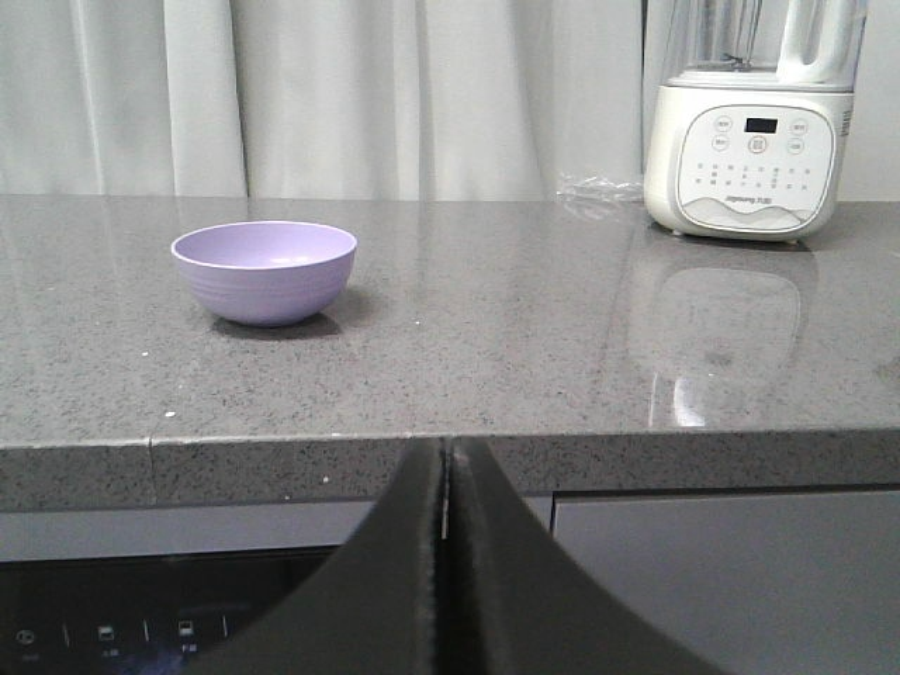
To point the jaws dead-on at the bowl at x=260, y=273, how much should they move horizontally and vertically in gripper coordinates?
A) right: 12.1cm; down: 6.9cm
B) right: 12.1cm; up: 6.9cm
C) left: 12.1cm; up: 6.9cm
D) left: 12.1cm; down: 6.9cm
D)
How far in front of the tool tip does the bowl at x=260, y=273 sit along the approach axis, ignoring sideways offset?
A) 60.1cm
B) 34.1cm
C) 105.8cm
B)
